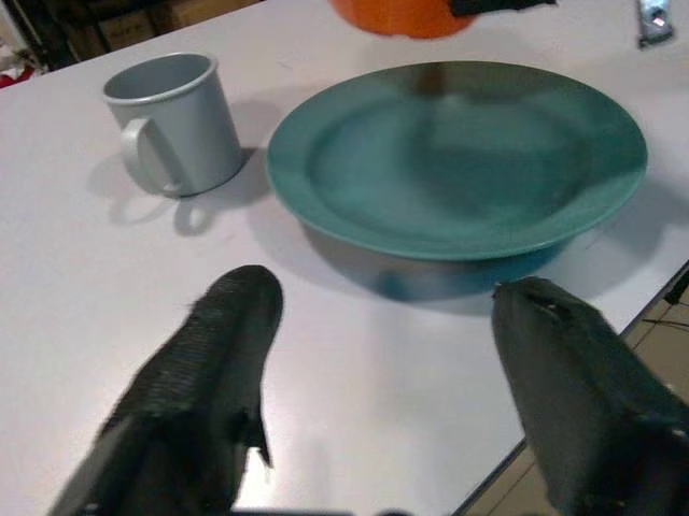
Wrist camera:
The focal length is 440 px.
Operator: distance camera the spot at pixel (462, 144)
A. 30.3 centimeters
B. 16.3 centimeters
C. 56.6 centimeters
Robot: A. 30.3 centimeters
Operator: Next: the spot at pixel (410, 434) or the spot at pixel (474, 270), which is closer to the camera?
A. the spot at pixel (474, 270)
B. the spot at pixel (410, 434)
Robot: B. the spot at pixel (410, 434)
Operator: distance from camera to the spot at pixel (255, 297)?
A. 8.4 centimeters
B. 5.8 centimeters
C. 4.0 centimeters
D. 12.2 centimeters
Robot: A. 8.4 centimeters
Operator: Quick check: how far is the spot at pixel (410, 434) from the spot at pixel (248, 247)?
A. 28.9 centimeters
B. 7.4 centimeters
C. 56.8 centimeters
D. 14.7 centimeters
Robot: D. 14.7 centimeters
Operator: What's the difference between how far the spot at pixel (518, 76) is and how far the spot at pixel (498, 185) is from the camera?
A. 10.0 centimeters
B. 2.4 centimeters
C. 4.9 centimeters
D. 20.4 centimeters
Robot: C. 4.9 centimeters
